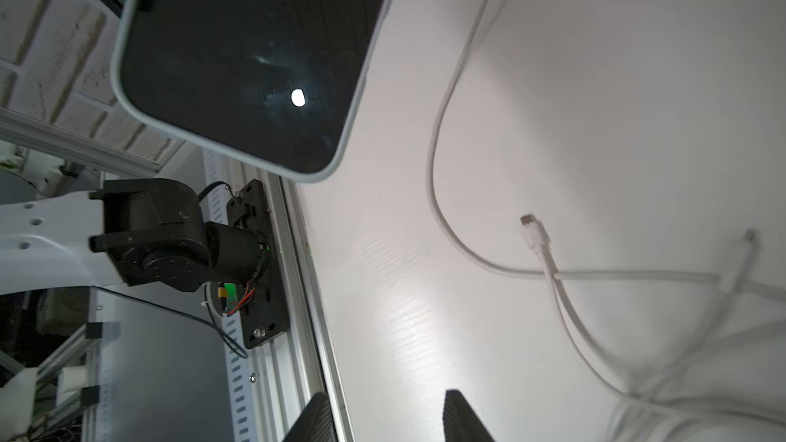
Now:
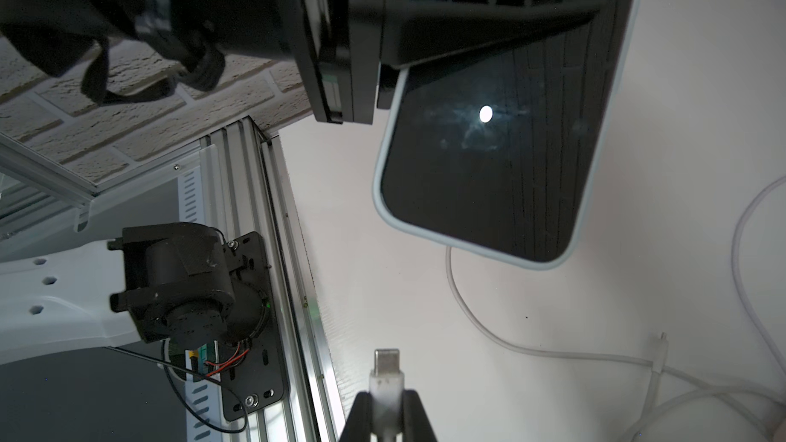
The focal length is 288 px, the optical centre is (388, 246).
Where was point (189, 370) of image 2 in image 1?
[222, 309]
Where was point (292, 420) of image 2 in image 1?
[293, 346]
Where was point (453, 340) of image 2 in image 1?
[434, 266]
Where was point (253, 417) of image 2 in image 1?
[266, 345]
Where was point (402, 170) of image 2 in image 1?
moved
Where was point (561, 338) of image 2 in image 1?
[570, 253]
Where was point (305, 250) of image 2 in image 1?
[297, 189]
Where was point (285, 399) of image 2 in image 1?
[287, 329]
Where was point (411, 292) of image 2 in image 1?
[391, 218]
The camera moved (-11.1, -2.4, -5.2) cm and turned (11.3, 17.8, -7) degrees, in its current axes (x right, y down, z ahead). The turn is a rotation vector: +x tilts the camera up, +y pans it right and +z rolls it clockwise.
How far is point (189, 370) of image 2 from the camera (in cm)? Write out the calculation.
Match in image 1: (222, 309)
Lens distortion: small
Without the rotation = (222, 309) rotated by (-11.3, -17.8, 7) degrees = (36, 366)
Parallax in x = 36 - 189 = -153 px
Pixels from centre = 36 - 388 = -352 px
Depth = (focal length * move right - pixels from centre * move ahead) / parallax = (288 * (-11.1) - (-352) * (-5.2)) / (-153) = (-3196.8 - 1830.4) / (-153) = -5027.2 / (-153) = 32.9 cm
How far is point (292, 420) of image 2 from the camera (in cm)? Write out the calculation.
Match in image 1: (293, 346)
Lens distortion: small, but non-square pixels can throw off triangulation
Estimated depth: about 29.8 cm
